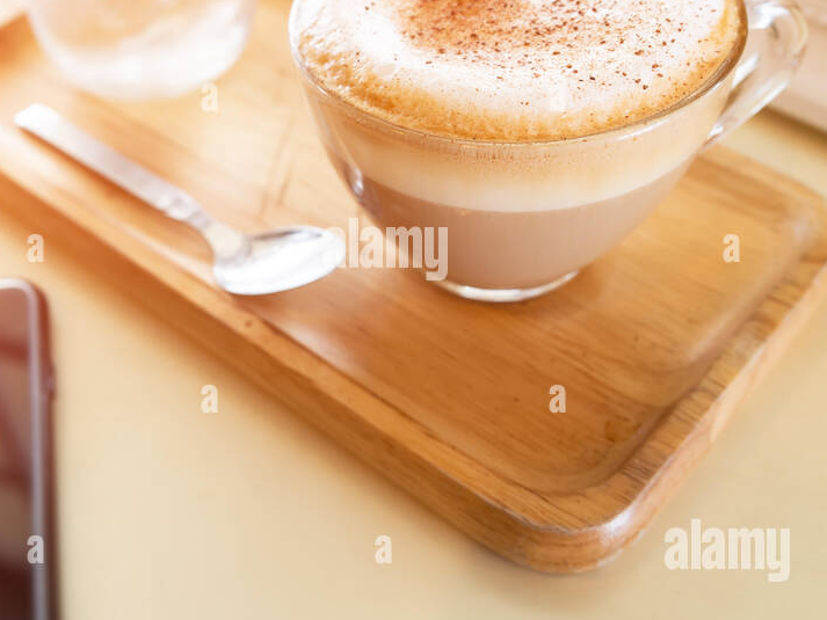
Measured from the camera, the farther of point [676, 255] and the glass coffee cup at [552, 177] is point [676, 255].
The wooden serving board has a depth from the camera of 0.274m.
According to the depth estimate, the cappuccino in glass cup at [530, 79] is 0.226m from the camera.
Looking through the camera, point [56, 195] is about 0.302m away.
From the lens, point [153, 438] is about 0.264m away.
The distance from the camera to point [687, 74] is 0.230m.
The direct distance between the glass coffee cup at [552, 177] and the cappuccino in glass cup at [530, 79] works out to 0.020m.
